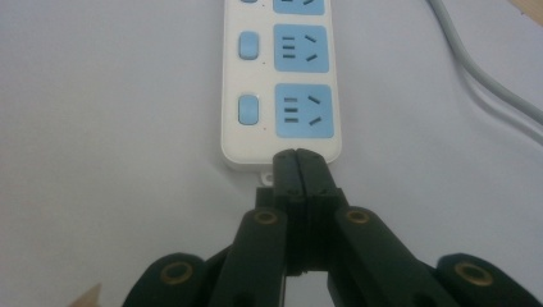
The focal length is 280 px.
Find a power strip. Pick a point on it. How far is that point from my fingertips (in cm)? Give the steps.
Where the fingertips would meet: at (293, 169), depth ≈ 11.2 cm
Power strip: at (279, 82), depth ≈ 16.9 cm
Forward = object depth − fingertip depth = 16.9 − 11.2 = 5.7 cm
Right of the fingertips ≈ -0.3 cm
Down from the fingertips ≈ -5.0 cm
Straight-line distance = √(forward² + right² + down²) = √(5.7² + (-0.3)² + (-5.0)²) = 7.6 cm
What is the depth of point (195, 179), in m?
0.180
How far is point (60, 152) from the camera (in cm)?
17.6
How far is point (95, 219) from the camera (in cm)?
16.8
